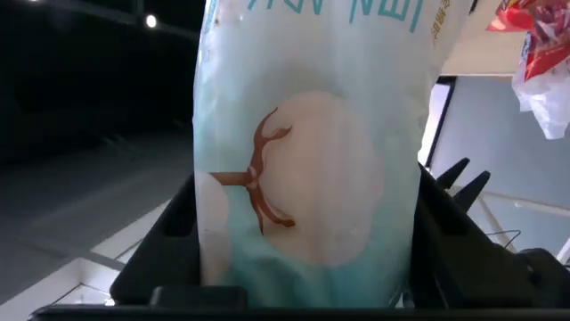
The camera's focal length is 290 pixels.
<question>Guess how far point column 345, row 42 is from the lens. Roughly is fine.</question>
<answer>Estimated at 7 cm.</answer>
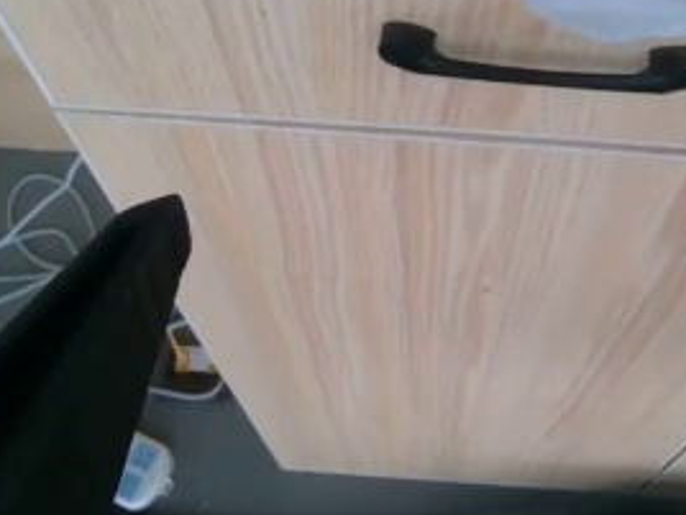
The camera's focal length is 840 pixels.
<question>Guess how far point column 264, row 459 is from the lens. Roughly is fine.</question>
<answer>Estimated at 108 cm.</answer>
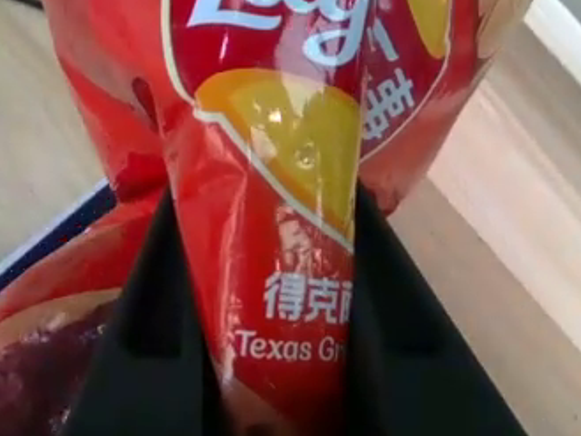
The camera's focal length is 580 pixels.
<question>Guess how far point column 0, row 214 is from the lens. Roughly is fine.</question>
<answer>Estimated at 25 cm.</answer>
